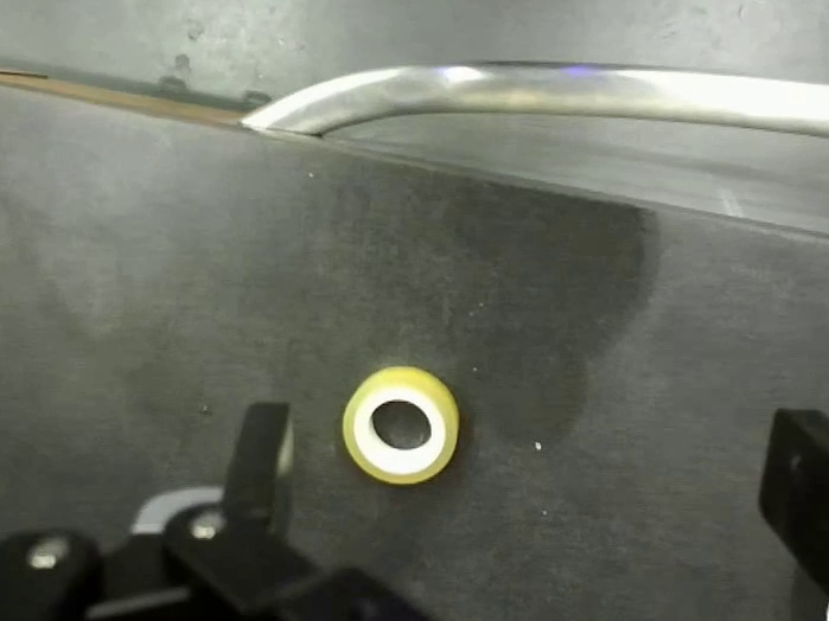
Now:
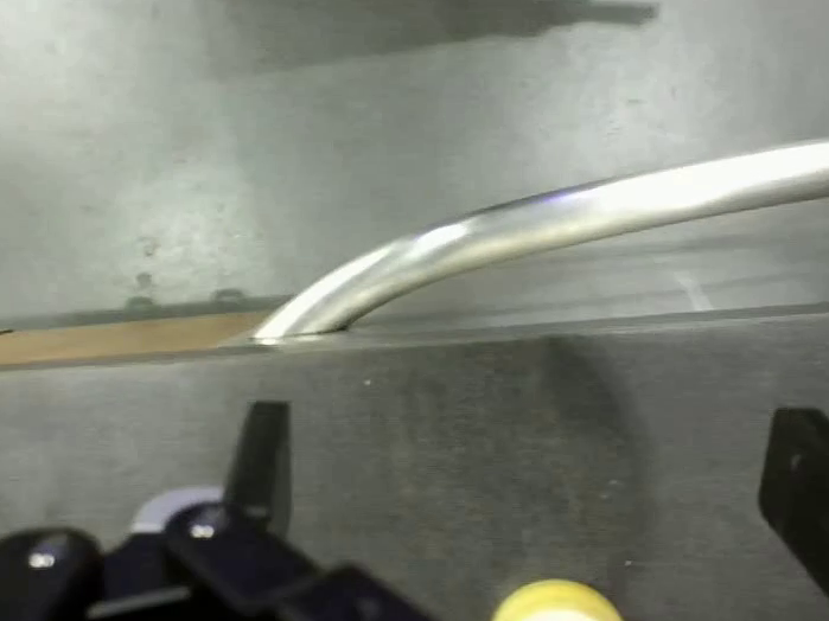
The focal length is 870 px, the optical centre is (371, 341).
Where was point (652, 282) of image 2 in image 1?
[659, 193]
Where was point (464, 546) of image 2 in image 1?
[354, 327]
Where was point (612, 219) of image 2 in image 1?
[570, 99]
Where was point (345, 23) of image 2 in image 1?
out of view
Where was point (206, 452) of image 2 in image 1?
[171, 201]
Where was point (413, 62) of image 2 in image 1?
out of view
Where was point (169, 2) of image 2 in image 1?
out of view
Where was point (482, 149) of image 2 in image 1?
[537, 19]
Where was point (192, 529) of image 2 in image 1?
on the gripper
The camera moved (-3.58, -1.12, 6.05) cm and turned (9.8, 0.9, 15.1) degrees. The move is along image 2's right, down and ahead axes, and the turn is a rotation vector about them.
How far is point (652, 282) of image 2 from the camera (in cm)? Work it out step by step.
Match in image 1: (659, 193)
Lens distortion: small
With the camera's turn undone = (659, 193) rotated by (-9.8, -0.9, -15.1) degrees = (610, 276)
Shift in x = 610 − 652 = -42 px
Pixels from centre = 610 − 371 = 239 px
Depth = (focal length × move right − pixels from centre × move ahead) / shift = (870 × (-3.58) − 239 × 6.05) / (-42) = (-3114.6 − 1445.95) / (-42) = -4560.55 / (-42) = 108.6 cm
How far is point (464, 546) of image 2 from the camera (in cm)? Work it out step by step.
Match in image 1: (354, 327)
Lens distortion: small
With the camera's turn undone = (354, 327) rotated by (-9.8, -0.9, -15.1) degrees = (357, 482)
Shift in x = 357 − 464 = -107 px
Pixels from centre = 357 − 371 = -14 px
Depth = (focal length × move right − pixels from centre × move ahead) / shift = (870 × (-3.58) − (-14) × 6.05) / (-107) = (-3114.6 − (-84.7)) / (-107) = -3029.9 / (-107) = 28.3 cm
